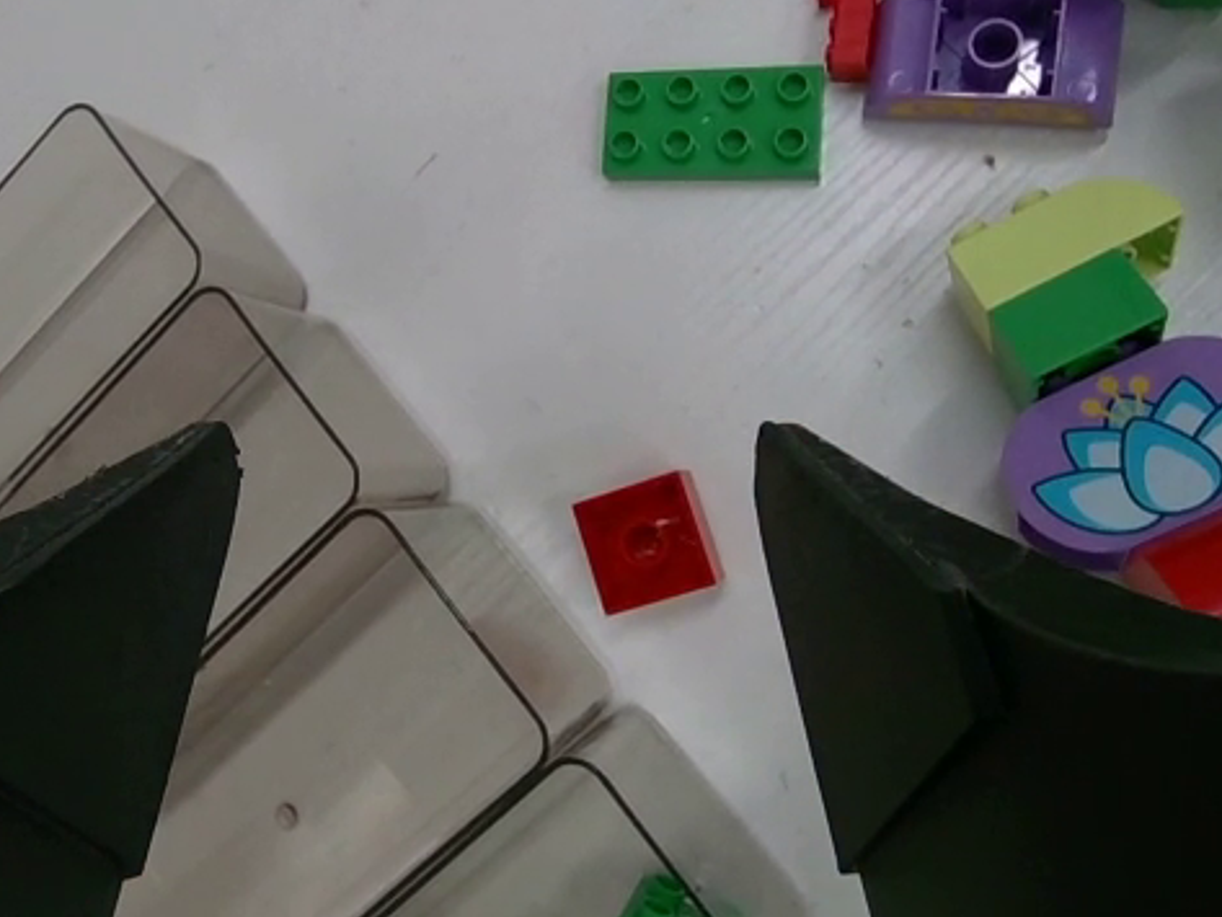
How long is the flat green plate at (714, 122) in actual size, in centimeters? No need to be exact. 6 cm
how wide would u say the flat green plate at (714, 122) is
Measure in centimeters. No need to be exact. 3 cm
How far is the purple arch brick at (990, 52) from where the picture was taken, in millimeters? 264 mm
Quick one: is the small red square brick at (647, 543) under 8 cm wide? yes
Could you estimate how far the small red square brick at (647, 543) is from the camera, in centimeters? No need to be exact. 27 cm
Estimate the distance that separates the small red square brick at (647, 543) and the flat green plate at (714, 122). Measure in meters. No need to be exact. 0.12 m
